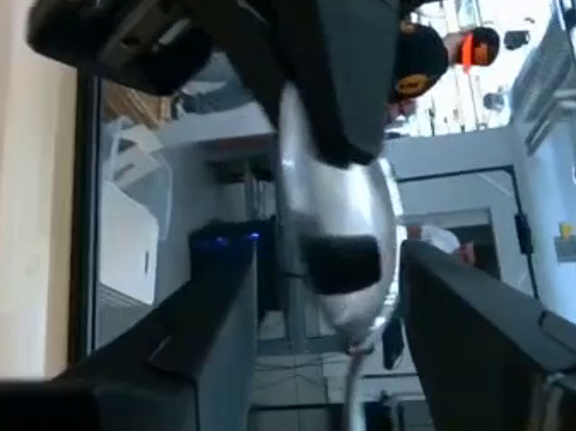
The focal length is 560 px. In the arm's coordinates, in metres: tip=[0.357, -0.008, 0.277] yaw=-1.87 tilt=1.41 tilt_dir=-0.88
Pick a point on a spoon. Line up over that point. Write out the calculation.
Spoon: at (334, 221)
Spot straight below the gripper: (319, 268)
Gap right in the picture: about -0.008 m (measured in the arm's xy plane; from this camera angle, the point appears right of the landing spot)
Gap up in the picture: about 0.006 m
Picture right, in the arm's axes = (cos(yaw), sin(yaw)) = (cos(-1.87), sin(-1.87)) = (-0.295, -0.956)
Picture up, in the arm's axes = (-sin(yaw), cos(yaw)) = (0.956, -0.295)
Move = gap right * picture right + gap up * picture up = -0.008 * (-0.295, -0.956) + 0.006 * (0.956, -0.295) = (0.008, 0.006) m
Target = tip + move = (0.357, -0.008) + (0.008, 0.006) = (0.365, -0.002) m
Length of the move = sqrt(0.008^2 + 0.006^2) = 0.010 m
Already lined up (within 0.02 m)? 0.010 < 0.02, so yes
